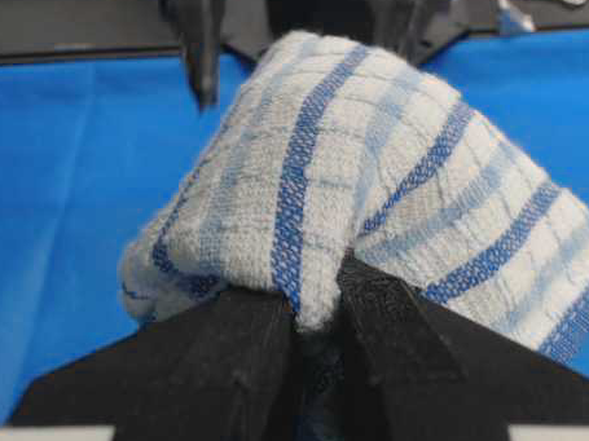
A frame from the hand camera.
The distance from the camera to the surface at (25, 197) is 60.2 cm.
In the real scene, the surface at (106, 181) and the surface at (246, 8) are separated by 21.4 cm, point to point.
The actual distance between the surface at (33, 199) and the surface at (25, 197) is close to 0.8 cm.
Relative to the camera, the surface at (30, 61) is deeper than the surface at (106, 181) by 10.8 cm.
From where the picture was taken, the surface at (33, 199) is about 59.9 cm away.
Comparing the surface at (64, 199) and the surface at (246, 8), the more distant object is the surface at (246, 8).
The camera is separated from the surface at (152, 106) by 66.4 cm.
